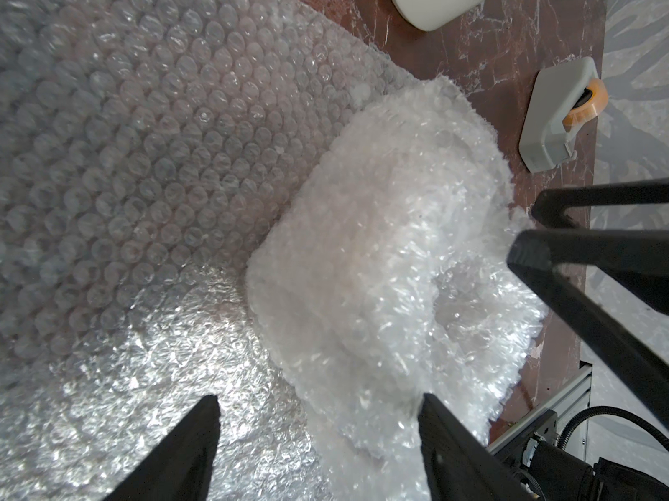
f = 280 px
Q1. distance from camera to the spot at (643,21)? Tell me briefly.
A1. Roughly 53.9 cm.

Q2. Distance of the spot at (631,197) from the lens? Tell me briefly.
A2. 14.6 cm from the camera.

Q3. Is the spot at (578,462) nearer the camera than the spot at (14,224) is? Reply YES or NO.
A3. NO.

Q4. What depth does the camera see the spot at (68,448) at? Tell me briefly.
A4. Roughly 11.5 cm.

